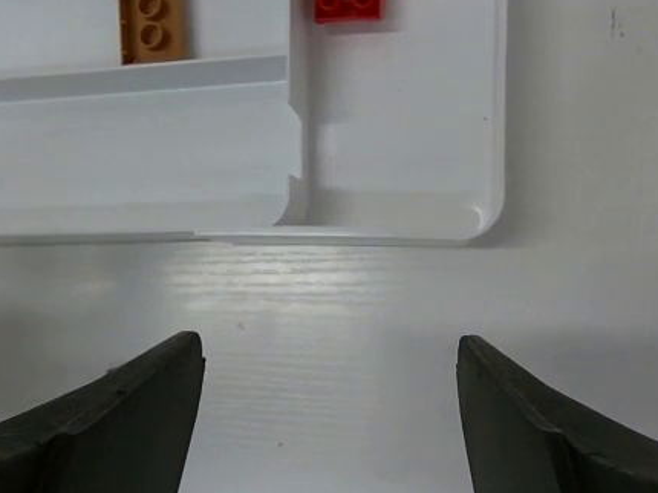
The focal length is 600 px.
Query: Where along the depth axis is the point at (34, 328), counting from the camera? Roughly is fine.
Result: Roughly 33 cm from the viewpoint.
Query: Compute the depth of the point at (423, 360) in camera coordinates. Roughly is fine.
Result: Its depth is about 29 cm.
Query: depth from camera for the point at (39, 336)
Roughly is fine.
Result: 33 cm.
Query: How much distance lies between the point at (39, 336) and the point at (63, 420), point to point? Roughly is fine.
Result: Around 27 cm, point to point.
Query: What's the camera depth reading for the point at (159, 72)? Roughly is fine.
Result: Somewhere near 31 cm.
Query: depth of the point at (63, 420)
Roughly is fine.
Result: The depth is 9 cm.
